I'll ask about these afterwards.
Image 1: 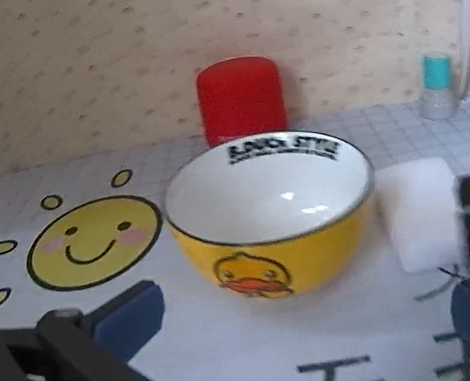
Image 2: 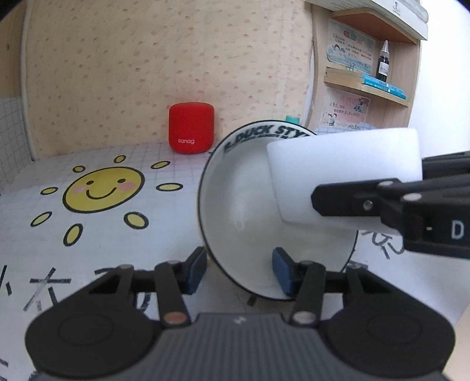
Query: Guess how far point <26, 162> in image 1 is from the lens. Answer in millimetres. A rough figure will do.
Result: 491 mm
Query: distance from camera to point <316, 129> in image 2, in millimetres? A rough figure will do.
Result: 442 mm
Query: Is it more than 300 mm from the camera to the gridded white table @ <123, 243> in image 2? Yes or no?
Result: No
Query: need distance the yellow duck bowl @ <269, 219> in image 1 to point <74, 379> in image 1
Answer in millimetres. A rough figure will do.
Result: 220 mm
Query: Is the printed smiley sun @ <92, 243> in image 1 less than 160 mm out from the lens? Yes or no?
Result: No
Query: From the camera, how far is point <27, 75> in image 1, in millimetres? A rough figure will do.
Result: 433 mm
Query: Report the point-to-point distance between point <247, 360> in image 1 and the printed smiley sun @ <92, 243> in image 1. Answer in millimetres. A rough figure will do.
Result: 175 mm
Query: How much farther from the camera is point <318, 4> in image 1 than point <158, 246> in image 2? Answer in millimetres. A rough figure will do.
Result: 217 mm
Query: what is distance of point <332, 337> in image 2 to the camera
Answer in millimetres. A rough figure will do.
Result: 48 mm
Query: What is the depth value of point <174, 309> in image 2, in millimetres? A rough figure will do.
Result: 62 mm
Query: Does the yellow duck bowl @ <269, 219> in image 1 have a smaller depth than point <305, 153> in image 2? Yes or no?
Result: No
